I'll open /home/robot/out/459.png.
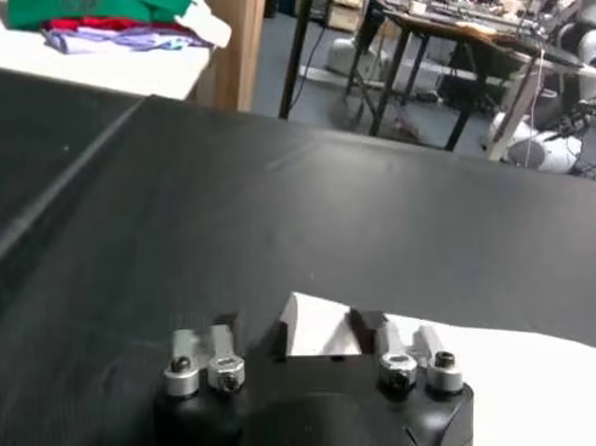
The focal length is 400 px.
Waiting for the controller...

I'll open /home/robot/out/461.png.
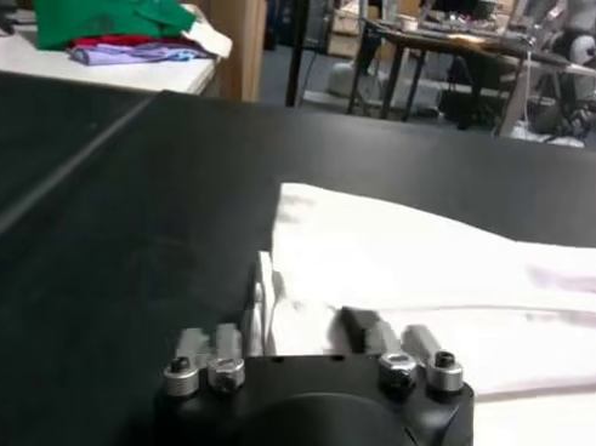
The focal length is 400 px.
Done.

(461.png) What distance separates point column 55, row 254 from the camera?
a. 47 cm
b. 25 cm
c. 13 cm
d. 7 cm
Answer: b
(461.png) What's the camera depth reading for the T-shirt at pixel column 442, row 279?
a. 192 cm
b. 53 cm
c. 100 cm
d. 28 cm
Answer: d
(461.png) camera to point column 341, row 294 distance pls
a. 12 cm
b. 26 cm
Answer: b
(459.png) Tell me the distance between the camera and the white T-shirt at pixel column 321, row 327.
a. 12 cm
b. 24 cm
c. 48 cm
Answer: b
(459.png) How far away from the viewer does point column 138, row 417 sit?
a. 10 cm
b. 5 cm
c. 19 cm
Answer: c
